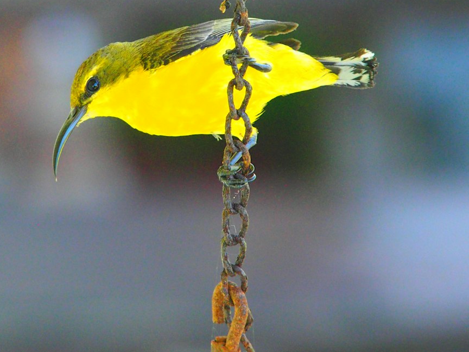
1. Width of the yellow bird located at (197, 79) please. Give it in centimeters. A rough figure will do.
4 centimeters
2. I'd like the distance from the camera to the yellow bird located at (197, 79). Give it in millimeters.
345 millimeters
